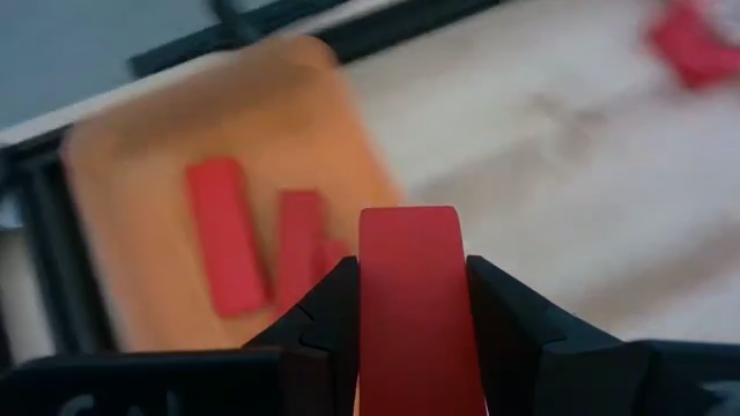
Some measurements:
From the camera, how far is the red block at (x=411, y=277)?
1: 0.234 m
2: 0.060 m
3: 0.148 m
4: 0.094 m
4
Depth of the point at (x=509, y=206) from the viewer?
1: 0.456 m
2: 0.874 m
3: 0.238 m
3
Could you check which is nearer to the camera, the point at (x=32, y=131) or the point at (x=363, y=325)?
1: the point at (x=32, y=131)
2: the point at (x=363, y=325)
2
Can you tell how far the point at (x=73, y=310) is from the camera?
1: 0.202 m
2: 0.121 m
1
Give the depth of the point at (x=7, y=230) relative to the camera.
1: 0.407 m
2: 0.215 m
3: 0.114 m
2
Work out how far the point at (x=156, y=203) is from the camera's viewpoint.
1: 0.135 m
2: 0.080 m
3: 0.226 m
3
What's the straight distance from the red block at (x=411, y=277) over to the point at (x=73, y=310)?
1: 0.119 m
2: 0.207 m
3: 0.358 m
2
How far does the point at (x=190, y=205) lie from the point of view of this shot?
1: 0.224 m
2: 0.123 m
1
